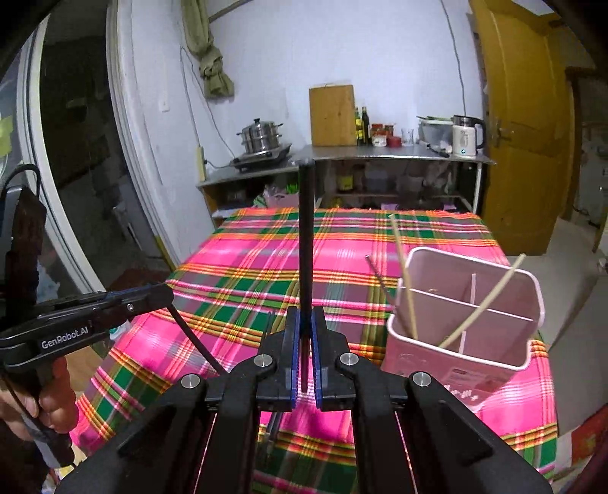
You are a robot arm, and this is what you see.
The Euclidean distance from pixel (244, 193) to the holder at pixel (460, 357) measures 156.4 centimetres.
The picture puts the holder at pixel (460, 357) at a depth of 14.5 centimetres.
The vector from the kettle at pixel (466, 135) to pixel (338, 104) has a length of 83.9 centimetres.
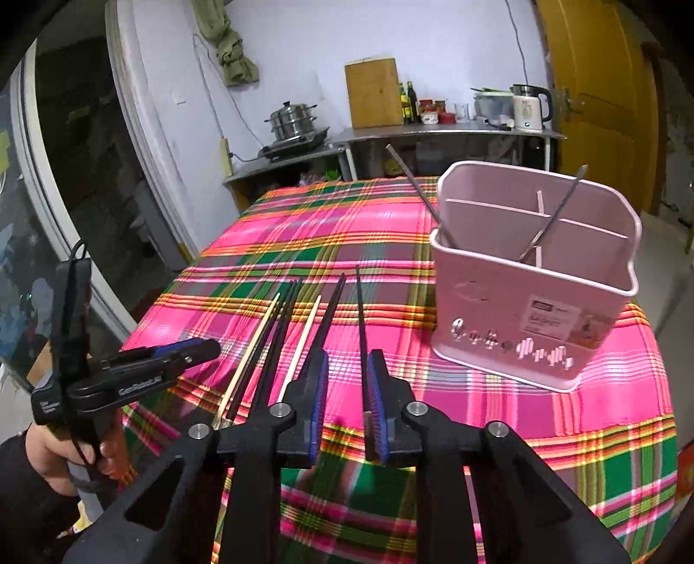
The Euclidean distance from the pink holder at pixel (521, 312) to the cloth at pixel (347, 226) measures 32.3 centimetres.
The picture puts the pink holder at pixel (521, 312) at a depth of 14.5 centimetres.
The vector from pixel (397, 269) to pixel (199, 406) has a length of 27.6 centimetres.
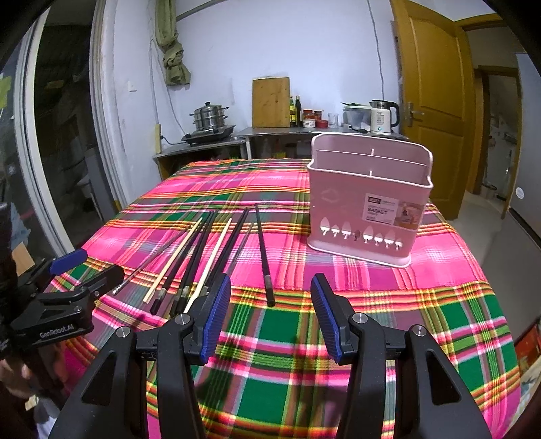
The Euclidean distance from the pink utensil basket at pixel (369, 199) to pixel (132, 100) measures 156.9 centimetres.
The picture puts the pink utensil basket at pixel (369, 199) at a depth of 20.5 centimetres.
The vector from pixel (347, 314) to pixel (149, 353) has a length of 8.2 centimetres.
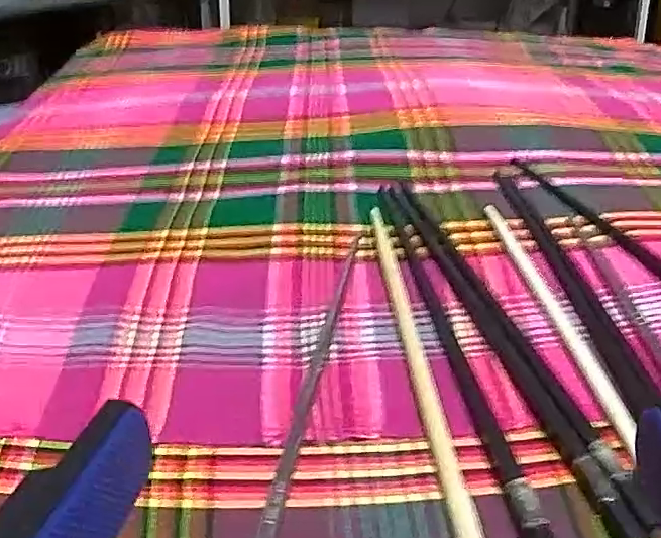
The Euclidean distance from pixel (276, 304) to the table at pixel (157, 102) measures 27.6 centimetres.
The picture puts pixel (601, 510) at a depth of 16.8 centimetres.
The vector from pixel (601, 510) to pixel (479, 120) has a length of 29.9 centimetres.
